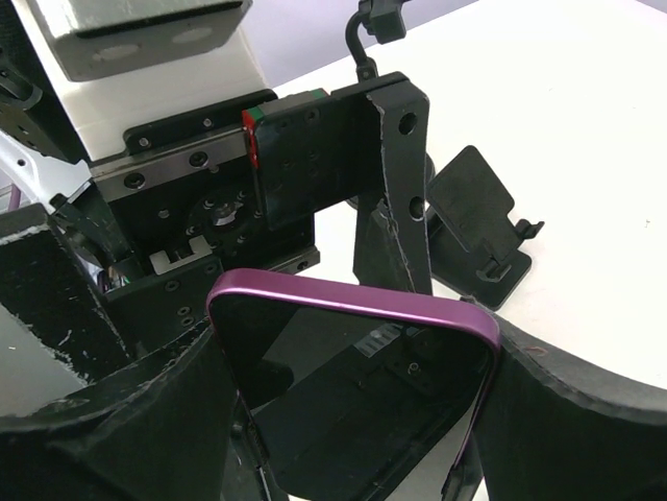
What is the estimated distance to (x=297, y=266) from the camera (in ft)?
0.66

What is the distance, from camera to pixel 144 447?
0.218ft

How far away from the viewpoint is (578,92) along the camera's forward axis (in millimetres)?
553

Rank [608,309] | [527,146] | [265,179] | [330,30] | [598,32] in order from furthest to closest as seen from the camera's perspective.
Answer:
[330,30] > [598,32] > [527,146] > [608,309] > [265,179]

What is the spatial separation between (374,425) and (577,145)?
19.41 inches

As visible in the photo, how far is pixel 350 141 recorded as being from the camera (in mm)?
164

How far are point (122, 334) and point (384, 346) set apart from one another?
0.09 metres

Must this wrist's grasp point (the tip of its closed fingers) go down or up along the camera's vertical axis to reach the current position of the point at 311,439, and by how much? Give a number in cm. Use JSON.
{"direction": "down", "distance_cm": 3.5}

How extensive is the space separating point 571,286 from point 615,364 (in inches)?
3.06

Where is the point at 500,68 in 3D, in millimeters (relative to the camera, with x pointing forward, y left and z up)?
(615, -233, 253)

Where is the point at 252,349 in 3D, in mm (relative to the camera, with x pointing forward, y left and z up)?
(110, 19, -24)

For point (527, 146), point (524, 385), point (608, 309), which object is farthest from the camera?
point (527, 146)

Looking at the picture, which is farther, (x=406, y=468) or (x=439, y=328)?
(x=406, y=468)

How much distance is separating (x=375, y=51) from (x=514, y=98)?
9.66 inches

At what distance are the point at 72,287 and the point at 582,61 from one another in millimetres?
672

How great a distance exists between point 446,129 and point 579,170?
0.543ft

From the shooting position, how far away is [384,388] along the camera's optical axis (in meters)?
0.11

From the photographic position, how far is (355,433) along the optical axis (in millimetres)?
125

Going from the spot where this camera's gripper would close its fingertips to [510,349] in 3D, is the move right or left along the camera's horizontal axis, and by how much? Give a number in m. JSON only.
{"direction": "right", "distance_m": 0.036}

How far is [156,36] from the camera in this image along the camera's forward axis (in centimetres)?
11.1

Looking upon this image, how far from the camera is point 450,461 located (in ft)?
0.42

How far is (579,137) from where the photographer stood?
507 millimetres

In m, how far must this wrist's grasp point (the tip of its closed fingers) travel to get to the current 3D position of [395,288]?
0.03

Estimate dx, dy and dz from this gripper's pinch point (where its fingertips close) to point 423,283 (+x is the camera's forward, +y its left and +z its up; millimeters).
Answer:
(26, -29, 6)

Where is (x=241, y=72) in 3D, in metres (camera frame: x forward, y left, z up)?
(0.143, 0.029, 0.056)

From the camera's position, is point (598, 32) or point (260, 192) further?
point (598, 32)
